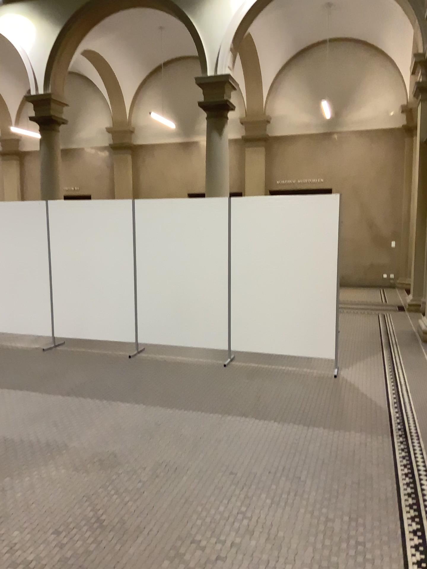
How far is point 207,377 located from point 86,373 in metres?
1.23

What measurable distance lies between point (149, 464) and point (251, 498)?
76cm

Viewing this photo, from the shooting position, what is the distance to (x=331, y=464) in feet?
10.4

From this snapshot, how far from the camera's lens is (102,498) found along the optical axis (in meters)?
2.77

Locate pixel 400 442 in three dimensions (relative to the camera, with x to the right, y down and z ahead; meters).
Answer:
(1.37, 1.20, 3.47)

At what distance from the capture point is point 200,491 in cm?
285

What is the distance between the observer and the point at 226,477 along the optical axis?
3.00 m

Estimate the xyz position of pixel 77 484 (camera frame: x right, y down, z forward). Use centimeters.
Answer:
(-83, 127, 292)

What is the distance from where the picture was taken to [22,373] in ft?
15.8

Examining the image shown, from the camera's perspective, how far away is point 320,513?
260cm

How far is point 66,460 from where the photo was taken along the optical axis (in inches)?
127

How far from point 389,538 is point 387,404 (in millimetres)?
1842

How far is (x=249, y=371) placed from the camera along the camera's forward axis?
493 cm

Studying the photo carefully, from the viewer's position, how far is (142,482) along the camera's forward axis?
9.66 feet

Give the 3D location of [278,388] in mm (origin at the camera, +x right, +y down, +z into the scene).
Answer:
(621, 1051, 4504)
